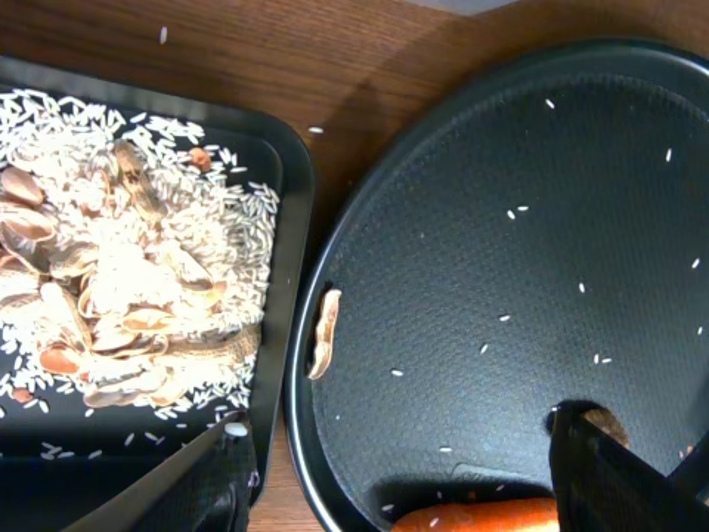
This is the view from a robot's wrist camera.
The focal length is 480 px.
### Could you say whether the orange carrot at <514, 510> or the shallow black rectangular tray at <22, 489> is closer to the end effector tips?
The shallow black rectangular tray.

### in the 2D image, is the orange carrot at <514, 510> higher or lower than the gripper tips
Lower.

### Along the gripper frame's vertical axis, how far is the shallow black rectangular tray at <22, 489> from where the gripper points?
Down 4.4 inches.

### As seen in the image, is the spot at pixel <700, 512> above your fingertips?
No.

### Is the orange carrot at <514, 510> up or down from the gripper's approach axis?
Down.

